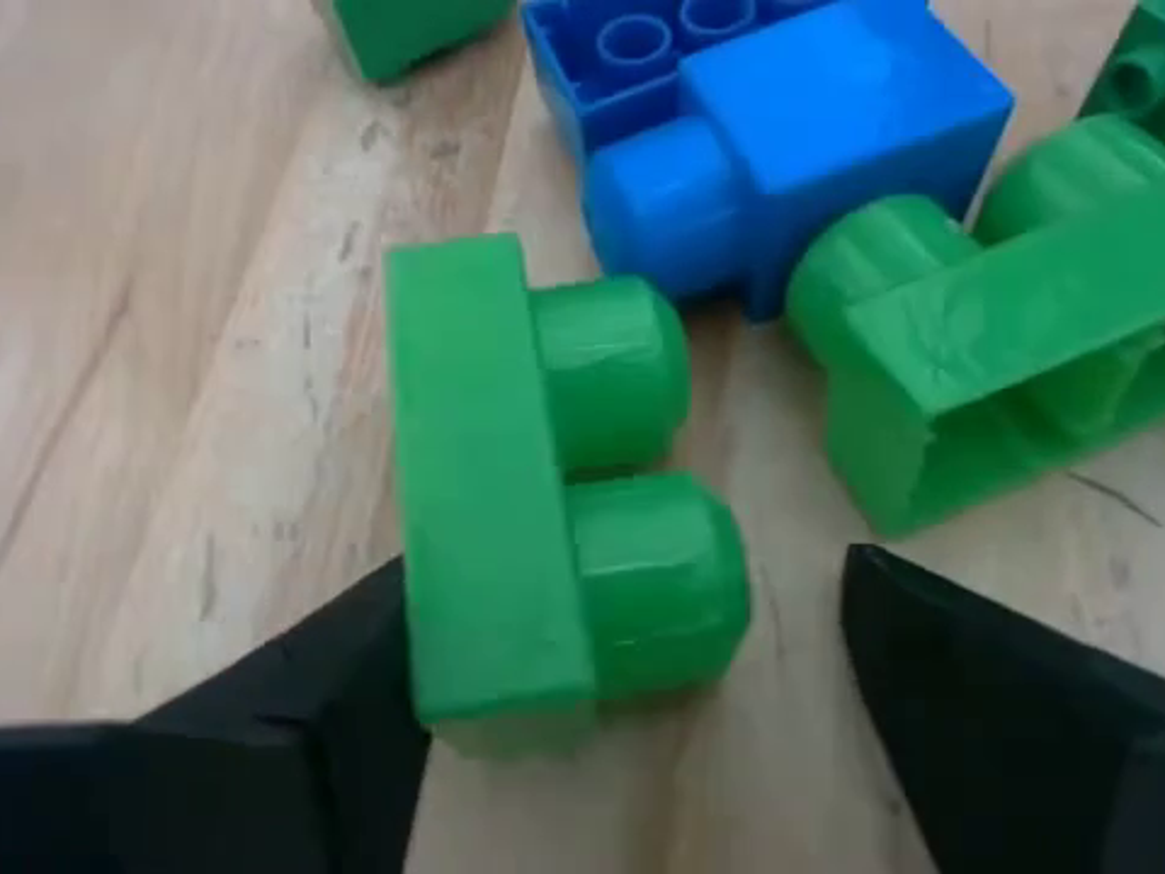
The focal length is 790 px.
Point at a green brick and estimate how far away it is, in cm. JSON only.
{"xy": [1015, 341], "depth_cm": 8.7}
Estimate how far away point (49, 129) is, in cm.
17.9
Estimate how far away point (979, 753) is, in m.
0.08
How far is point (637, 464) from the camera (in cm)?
11.8
